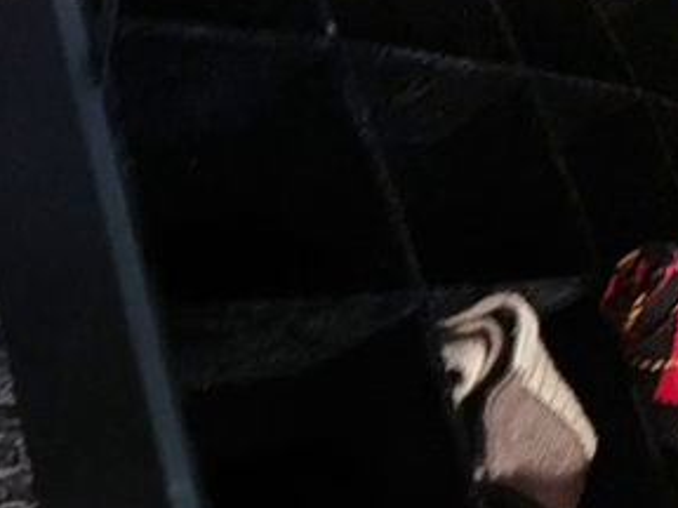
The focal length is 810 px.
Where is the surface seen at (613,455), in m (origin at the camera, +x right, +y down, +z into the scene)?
(0.089, 0.060, 0.243)

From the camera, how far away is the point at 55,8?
14.1 cm

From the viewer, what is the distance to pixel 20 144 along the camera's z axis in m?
0.17

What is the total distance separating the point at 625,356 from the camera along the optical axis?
0.787ft

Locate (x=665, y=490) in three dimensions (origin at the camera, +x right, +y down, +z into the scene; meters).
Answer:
(0.108, 0.072, 0.241)

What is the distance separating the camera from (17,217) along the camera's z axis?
170mm

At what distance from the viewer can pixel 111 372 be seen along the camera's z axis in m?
0.13

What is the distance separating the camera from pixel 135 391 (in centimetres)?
12.5

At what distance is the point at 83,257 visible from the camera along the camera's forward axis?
0.14 meters

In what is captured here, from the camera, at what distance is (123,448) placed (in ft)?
0.43

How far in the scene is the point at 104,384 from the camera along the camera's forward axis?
13.5cm
